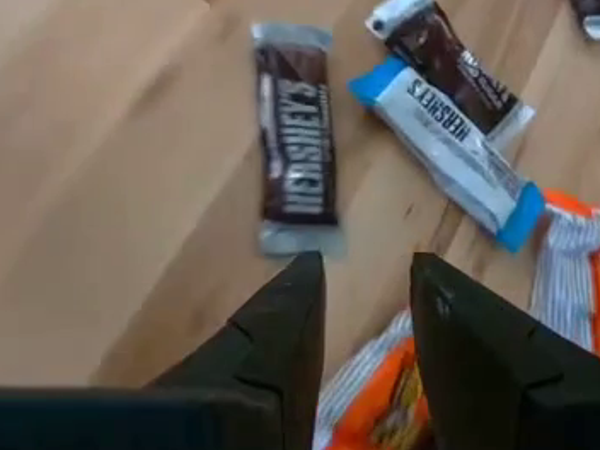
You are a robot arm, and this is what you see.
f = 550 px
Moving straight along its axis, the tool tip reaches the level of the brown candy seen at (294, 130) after 10cm.
